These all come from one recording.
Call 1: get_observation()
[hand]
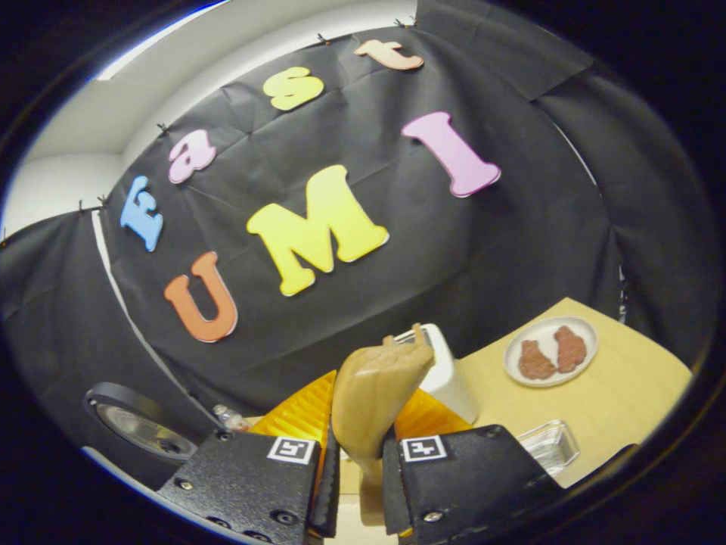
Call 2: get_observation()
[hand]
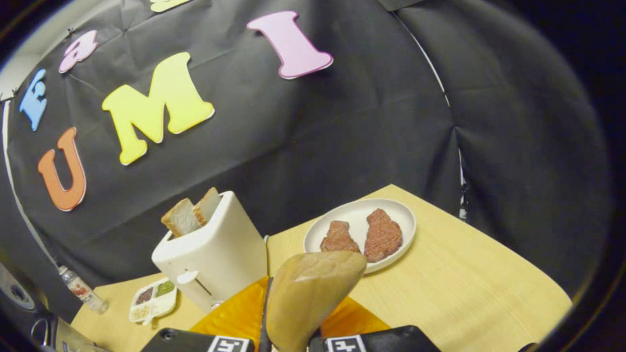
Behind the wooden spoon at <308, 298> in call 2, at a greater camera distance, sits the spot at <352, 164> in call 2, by 555 mm.
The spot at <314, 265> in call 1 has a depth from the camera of 663 mm.
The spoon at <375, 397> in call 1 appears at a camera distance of 72 mm.
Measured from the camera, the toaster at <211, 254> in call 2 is 230 mm away.
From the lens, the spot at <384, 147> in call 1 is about 600 mm away.
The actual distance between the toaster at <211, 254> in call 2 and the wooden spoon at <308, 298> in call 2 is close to 212 mm.
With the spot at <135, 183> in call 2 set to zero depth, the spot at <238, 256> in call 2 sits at -230 mm.
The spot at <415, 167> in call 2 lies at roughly 666 mm from the camera.
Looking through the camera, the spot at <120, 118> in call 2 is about 463 mm away.
